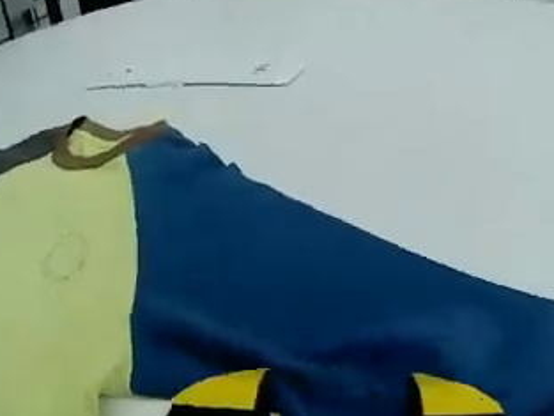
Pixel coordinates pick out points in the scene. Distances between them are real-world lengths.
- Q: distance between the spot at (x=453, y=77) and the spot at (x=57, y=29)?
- Approx. 1.265 metres
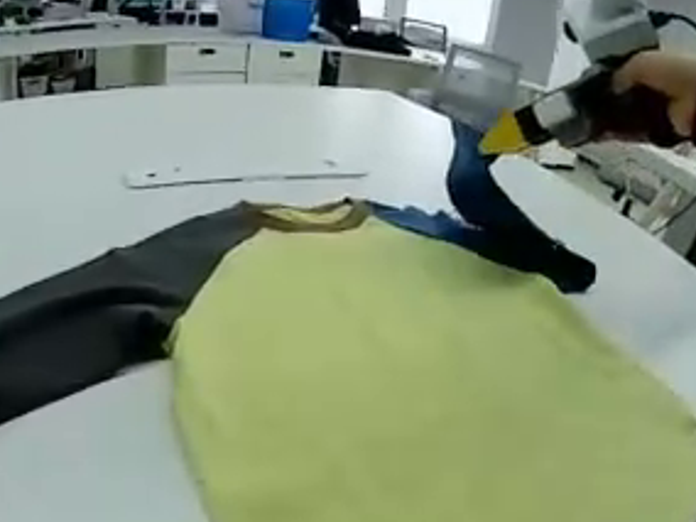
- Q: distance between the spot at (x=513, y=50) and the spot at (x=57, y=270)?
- Approx. 4.891 metres
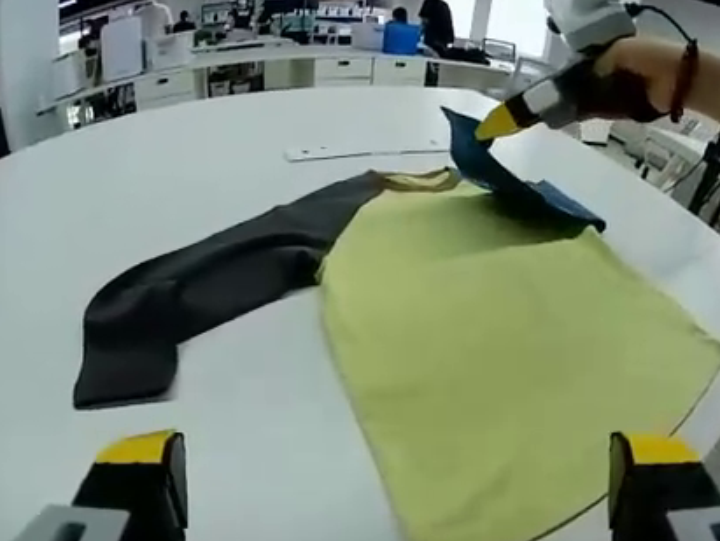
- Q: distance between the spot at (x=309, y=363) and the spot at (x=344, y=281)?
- Approx. 0.087 metres
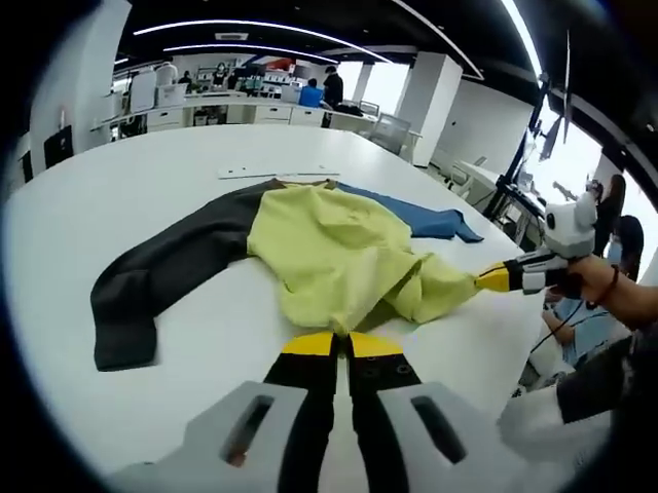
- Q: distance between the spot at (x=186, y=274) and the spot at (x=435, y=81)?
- Approx. 4.798 metres
